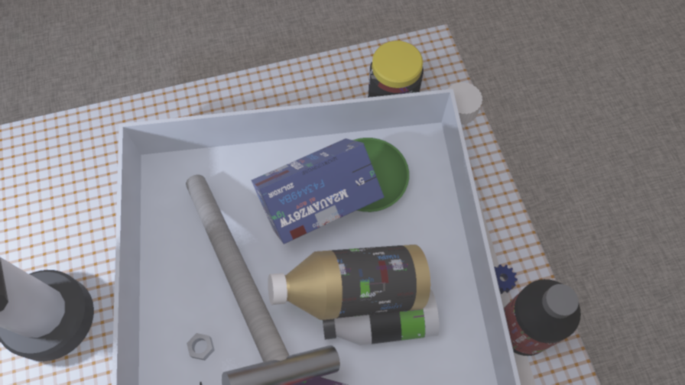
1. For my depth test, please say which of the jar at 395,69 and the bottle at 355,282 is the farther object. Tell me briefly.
The jar is the more distant one.
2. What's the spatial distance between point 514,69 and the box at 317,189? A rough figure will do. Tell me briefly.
About 113 cm apart.
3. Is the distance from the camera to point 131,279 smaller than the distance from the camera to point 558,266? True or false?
True.
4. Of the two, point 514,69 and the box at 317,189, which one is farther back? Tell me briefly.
Point 514,69 is more distant.
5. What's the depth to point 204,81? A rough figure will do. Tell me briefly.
Estimated at 84 cm.
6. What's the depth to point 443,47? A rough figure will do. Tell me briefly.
Depth: 86 cm.
